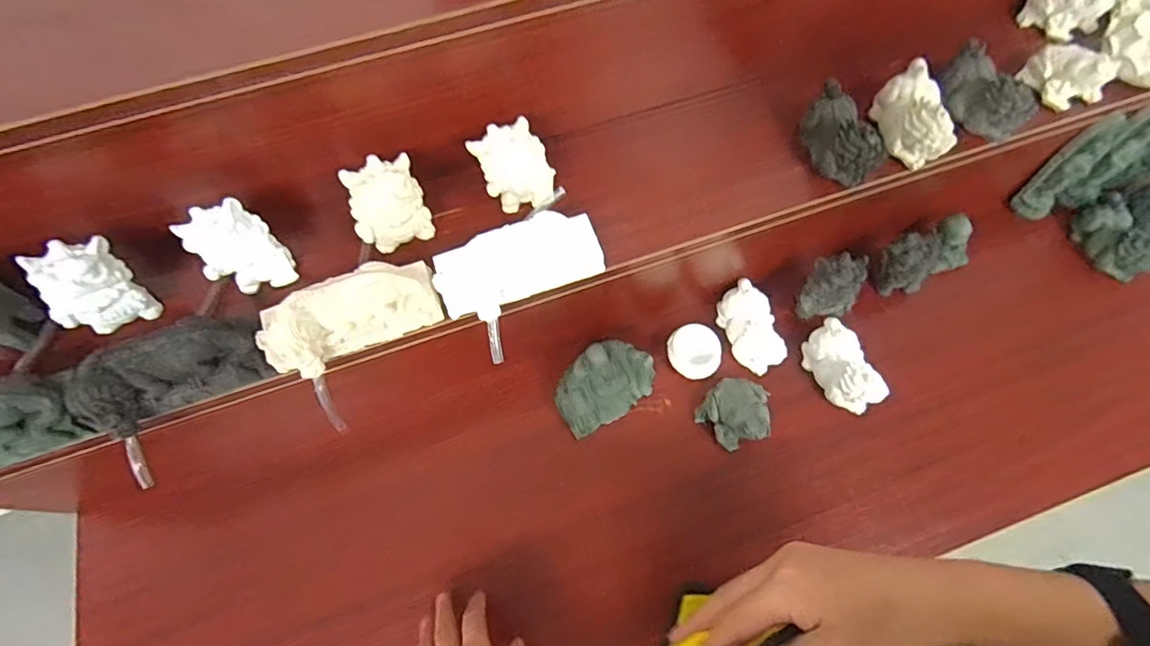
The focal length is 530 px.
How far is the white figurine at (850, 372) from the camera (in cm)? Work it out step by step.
Opposite edges: (822, 321), (882, 401)
Real size ≈ 12.9 cm
Size in the image = √((882 − 822)² + (401 − 321)²) = 100 px
Distance from the camera = focal length × real size / size in the image = 530 × 12.9 / 100 = 68.4 cm
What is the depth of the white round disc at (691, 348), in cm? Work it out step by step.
Opposite edges: (694, 322), (694, 380)
Real size ≈ 7.8 cm
Size in the image = 380 − 322 = 58 px
Distance from the camera = focal length × real size / size in the image = 530 × 7.8 / 58 = 71.3 cm
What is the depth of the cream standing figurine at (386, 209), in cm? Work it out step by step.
Opposite edges: (369, 154), (400, 246)
Real size ≈ 10.2 cm
Size in the image = √((400 − 369)² + (246 − 154)²) = 97 px
Distance from the camera = focal length × real size / size in the image = 530 × 10.2 / 97 = 55.7 cm
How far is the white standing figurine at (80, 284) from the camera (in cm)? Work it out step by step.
Opposite edges: (54, 239), (111, 333)
Real size ≈ 10.9 cm
Size in the image = √((111 − 54)² + (333 − 239)²) = 110 px
Distance from the camera = focal length × real size / size in the image = 530 × 10.9 / 110 = 52.5 cm
